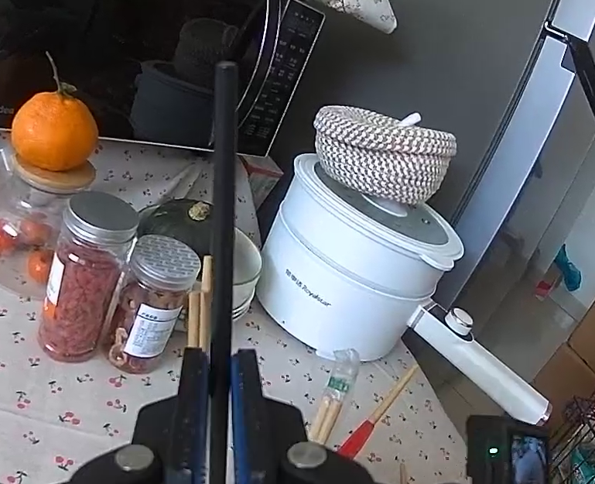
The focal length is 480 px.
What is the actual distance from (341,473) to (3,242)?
43.6 cm

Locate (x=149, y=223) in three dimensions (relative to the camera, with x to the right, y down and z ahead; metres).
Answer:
(-0.151, -0.019, 0.472)

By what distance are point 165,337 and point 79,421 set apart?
10.6cm

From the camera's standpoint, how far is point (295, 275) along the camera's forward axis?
0.535m

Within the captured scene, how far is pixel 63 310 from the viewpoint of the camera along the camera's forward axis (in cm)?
34.7

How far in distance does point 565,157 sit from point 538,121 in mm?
207

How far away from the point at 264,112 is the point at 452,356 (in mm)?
413

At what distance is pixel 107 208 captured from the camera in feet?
1.127

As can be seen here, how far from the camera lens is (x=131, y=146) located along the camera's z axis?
1.991 ft

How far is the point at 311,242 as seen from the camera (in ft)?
1.703

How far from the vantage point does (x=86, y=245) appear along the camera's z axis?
0.326 metres

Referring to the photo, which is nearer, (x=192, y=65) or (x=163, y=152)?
(x=192, y=65)

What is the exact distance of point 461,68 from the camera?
26.98 inches

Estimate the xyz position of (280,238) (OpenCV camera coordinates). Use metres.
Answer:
(-0.020, -0.004, 0.557)

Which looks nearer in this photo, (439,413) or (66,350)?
(66,350)

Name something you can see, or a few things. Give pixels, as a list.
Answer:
- black chopstick (219, 253)

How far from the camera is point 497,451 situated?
0.235m

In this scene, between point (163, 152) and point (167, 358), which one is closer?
point (167, 358)
